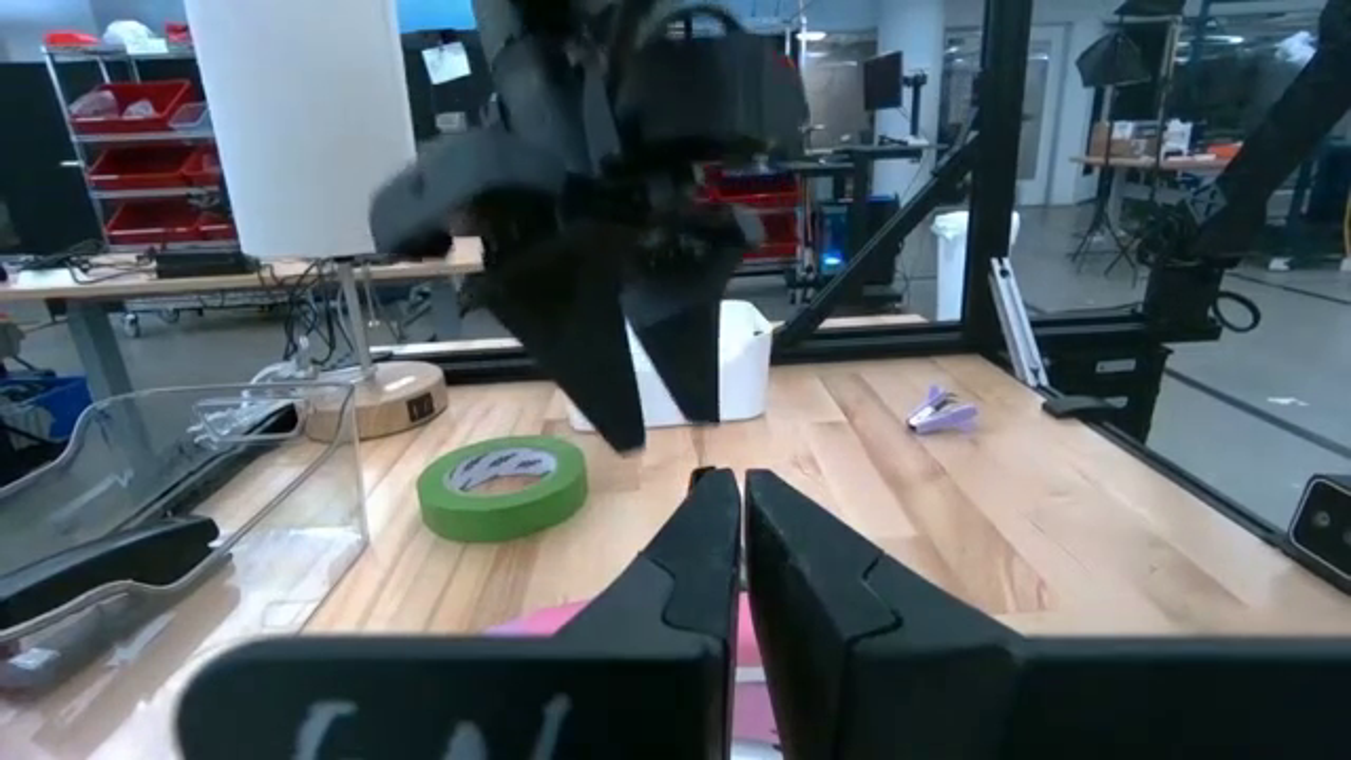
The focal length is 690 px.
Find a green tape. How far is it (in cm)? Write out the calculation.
Pixel: (467, 516)
Edge pixels: (421, 501), (586, 477)
Span in pixels = √((586 − 421)² + (501 − 477)²) = 167 px
Real span ≈ 11.3 cm
Distance = focal length × real span ÷ span in pixels = 690 × 11.3 ÷ 167 = 46.7 cm
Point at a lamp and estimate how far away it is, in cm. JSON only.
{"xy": [298, 55], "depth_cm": 52.1}
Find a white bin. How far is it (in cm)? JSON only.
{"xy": [950, 224], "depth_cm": 79.3}
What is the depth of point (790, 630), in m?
0.079
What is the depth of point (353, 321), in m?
0.654
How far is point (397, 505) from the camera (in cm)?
50.6
